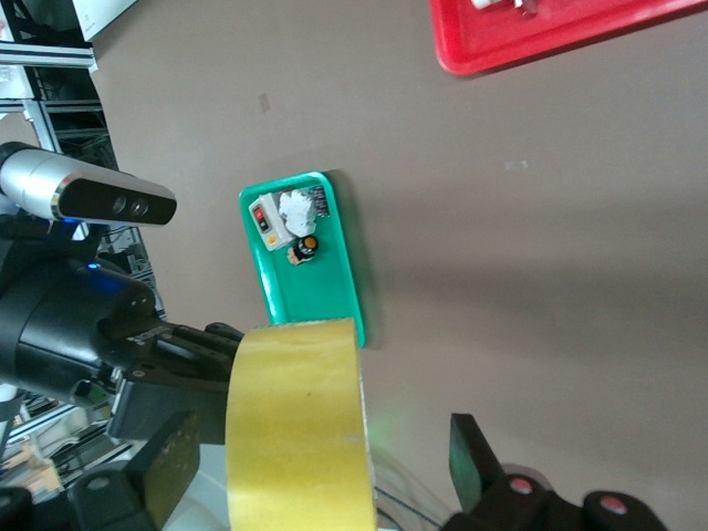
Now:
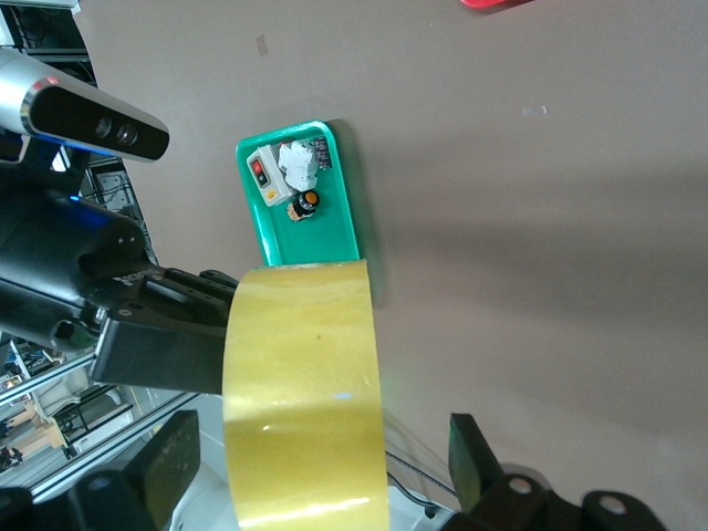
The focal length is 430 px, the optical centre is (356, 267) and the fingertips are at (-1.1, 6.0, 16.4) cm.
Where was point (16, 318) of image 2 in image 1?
[40, 379]
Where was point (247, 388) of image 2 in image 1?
[247, 442]
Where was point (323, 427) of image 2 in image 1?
[314, 477]
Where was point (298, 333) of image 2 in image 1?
[291, 391]
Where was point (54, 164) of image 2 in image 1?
[75, 235]
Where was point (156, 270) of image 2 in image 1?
[165, 327]
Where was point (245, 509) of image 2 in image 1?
out of view
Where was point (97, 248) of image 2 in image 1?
[113, 312]
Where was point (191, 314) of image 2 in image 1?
[198, 371]
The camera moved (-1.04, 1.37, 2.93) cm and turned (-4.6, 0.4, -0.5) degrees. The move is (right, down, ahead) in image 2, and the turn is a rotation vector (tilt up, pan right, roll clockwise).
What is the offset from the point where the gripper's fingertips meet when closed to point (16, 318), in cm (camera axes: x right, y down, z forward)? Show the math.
Same point in image 1: (40, 379)
Lens distortion: small
Without the rotation = (40, 379) rotated by (4.6, -0.4, 0.5) degrees = (40, 341)
Shift in x = 40 - 16 = 24 px
Pixels from centre = 40 - 356 = -316 px
Depth = (focal length × move right - pixels from centre × move ahead) / shift = (430 × (-1.04) - (-316) × 2.93) / 24 = (-447.2 - (-925.88)) / 24 = 478.68 / 24 = 19.9 cm
Right of the camera ≈ -16.0 cm
Down from the camera ≈ 2.4 cm
From the fingertips = (right, down, depth) - fingertips = (-16.0, 2.4, 19.9) - (-1.1, 6.0, 16.4) = (-14.9, -3.6, 3.5) cm
Between the fingers? no
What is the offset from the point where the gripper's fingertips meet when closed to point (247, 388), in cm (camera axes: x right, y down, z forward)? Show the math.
Same point in image 1: (247, 442)
Lens distortion: small, but the point shifts too little to triangulate reliably
Depth by eye ≈ 14.6 cm
Right of the camera = (x - centre x) × depth / focal length = (247 - 356) × 14.6 / 430 = -3.7 cm
Down from the camera = (y - centre y) × depth / focal length = (388 - 267) × 14.6 / 430 = 4.1 cm
From the fingertips = (right, down, depth) - fingertips = (-3.7, 4.1, 14.6) - (-1.1, 6.0, 16.4) = (-2.6, -1.9, -1.8) cm
Between the fingers? no
